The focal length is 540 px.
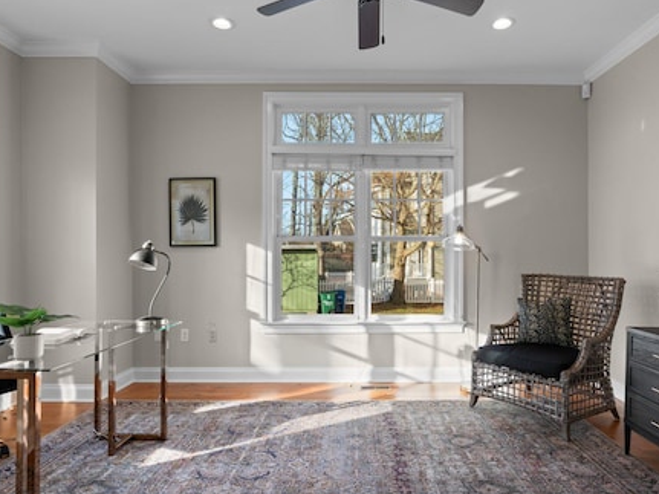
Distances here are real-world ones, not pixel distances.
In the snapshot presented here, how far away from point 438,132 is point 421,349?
1.97m

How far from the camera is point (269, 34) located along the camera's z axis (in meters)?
3.94

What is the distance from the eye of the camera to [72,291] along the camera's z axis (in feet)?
13.8

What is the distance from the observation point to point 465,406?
3963mm

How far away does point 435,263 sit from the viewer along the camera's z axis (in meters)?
4.86

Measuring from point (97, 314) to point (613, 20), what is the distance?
432 cm

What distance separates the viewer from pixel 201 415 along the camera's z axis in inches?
150

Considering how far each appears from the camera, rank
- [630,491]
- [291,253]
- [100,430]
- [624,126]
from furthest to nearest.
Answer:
[291,253]
[624,126]
[100,430]
[630,491]

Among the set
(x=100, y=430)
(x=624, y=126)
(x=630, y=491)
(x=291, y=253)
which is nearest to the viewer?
(x=630, y=491)

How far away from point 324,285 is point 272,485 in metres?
2.39

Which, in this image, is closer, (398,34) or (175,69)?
(398,34)

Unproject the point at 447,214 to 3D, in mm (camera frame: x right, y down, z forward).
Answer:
(1064, -289, 4778)

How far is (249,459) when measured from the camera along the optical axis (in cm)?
301

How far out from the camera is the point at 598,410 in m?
3.49

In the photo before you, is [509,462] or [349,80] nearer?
[509,462]

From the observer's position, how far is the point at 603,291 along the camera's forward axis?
3686 millimetres

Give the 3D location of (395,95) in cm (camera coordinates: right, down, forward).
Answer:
(59, -135, 474)

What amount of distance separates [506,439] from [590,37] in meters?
2.93

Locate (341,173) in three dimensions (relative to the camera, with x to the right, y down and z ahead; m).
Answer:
(0.12, -0.66, 4.84)

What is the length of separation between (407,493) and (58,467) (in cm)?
186

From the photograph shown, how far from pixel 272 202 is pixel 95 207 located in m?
1.44

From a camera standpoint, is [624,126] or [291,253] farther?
[291,253]

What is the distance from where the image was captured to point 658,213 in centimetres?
365
